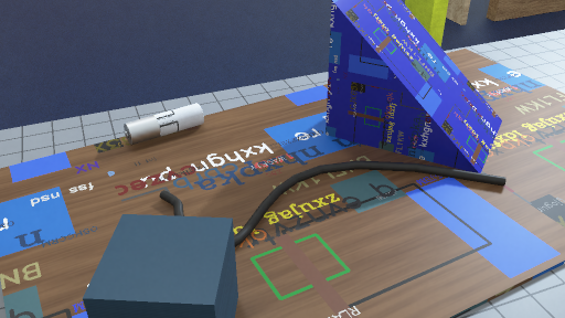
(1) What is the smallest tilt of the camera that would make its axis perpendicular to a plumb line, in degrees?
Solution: ~33°
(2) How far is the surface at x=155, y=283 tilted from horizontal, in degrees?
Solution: ~0°
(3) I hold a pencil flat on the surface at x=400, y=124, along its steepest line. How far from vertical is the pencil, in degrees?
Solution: ~0°
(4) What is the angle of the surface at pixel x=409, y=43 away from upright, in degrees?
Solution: ~48°
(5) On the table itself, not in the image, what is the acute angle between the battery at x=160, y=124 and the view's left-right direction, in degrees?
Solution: ~32°
